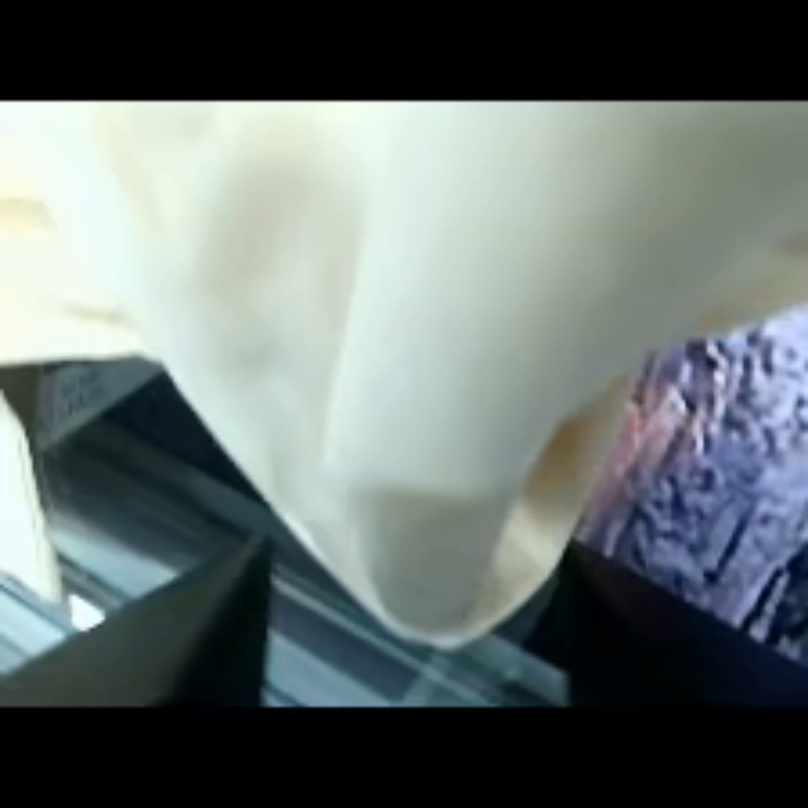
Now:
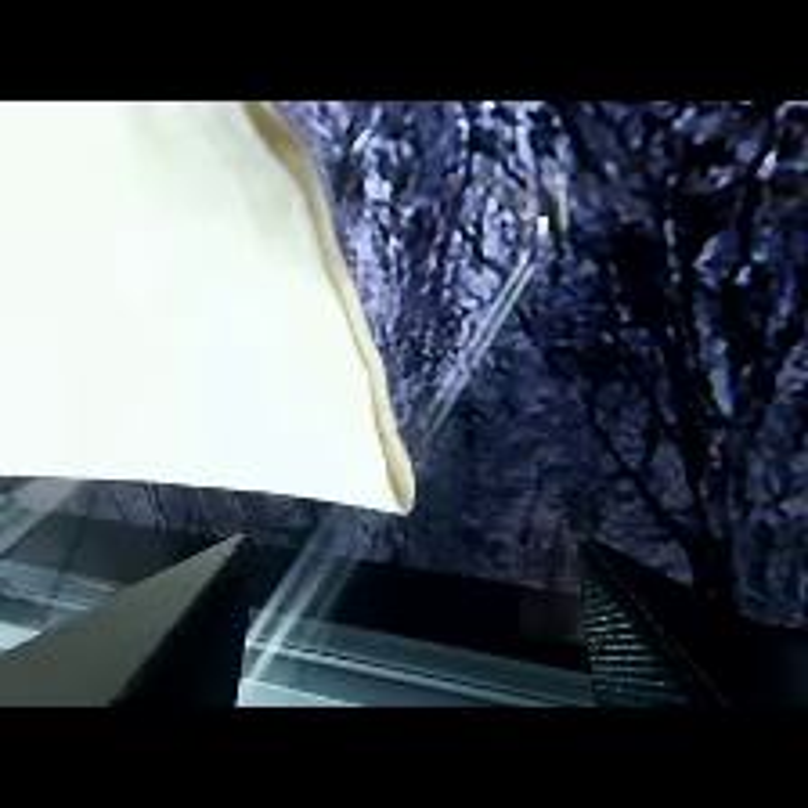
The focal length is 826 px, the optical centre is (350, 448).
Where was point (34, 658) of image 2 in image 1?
on the gripper
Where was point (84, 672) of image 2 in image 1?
on the gripper
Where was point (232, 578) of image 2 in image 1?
on the gripper
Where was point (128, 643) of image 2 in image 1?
on the gripper
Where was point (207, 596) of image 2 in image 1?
on the gripper
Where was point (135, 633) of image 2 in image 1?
on the gripper
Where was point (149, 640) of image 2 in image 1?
on the gripper
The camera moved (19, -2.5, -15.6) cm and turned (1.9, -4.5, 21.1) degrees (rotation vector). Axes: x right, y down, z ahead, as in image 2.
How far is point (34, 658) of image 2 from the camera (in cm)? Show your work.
Same point in image 1: it moves with the camera, so can't triangulate
Depth by eye ≈ 11.5 cm
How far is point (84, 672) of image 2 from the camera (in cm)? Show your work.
Same point in image 1: it moves with the camera, so can't triangulate
Depth by eye ≈ 11.2 cm
